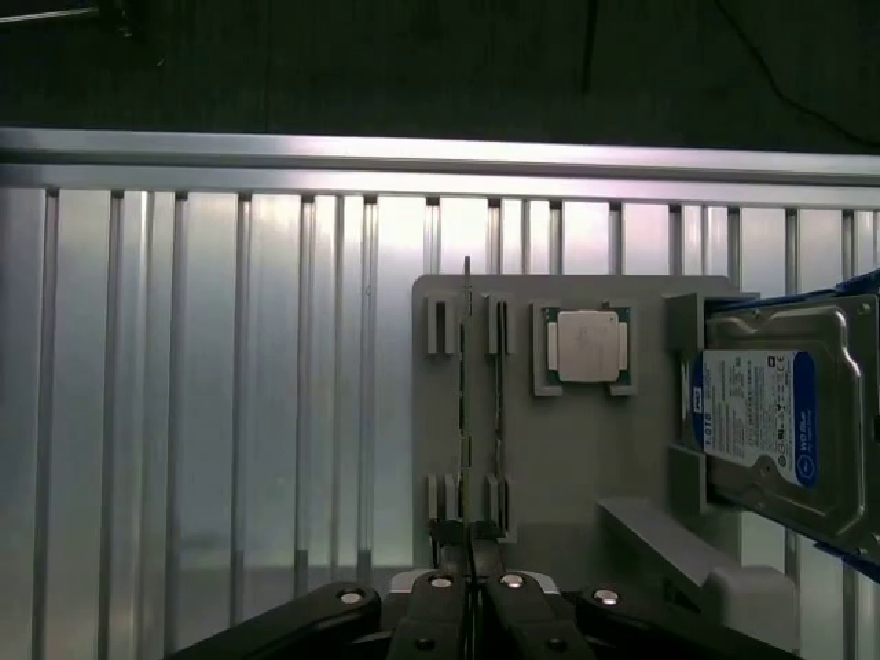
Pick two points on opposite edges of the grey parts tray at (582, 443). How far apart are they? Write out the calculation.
Physical size ≈ 18.7 cm
Edge pixels: (599, 574), (602, 277)
Size in pixels = √((602 − 599)² + (574 − 277)²) = 297 px
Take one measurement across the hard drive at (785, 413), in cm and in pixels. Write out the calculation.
Physical size ≈ 10.3 cm
Edge pixels: (785, 299), (785, 524)
Size in pixels = 524 − 299 = 225 px
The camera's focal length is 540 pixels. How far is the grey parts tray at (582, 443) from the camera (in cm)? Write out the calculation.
Distance from the camera = focal length × physical size ÷ size in pixels = 540 × 18.7 ÷ 297 = 34.0 cm
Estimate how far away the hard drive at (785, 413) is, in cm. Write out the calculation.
Distance from the camera = focal length × physical size ÷ size in pixels = 540 × 10.3 ÷ 225 = 24.7 cm
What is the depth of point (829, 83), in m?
1.276
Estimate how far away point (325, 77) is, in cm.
119.6
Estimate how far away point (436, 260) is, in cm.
34.8
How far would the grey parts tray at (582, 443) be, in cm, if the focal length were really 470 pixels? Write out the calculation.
Distance from the camera = focal length × physical size ÷ size in pixels = 470 × 18.7 ÷ 297 = 29.6 cm
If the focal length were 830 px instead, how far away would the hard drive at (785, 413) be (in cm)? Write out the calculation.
Distance from the camera = focal length × physical size ÷ size in pixels = 830 × 10.3 ÷ 225 = 38.0 cm
